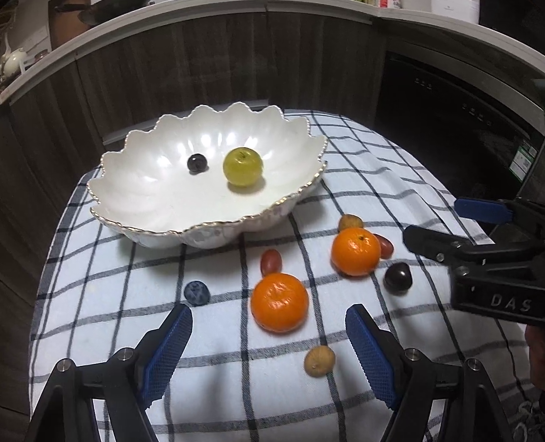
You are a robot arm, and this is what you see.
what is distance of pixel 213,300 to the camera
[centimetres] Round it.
~19 cm.
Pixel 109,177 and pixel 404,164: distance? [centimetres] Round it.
~44 cm.
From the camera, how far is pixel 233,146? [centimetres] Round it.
~36 cm.
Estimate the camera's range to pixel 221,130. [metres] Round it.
~0.36 m.
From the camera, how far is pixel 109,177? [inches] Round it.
~10 in.
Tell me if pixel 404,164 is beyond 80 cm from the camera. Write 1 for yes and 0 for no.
0
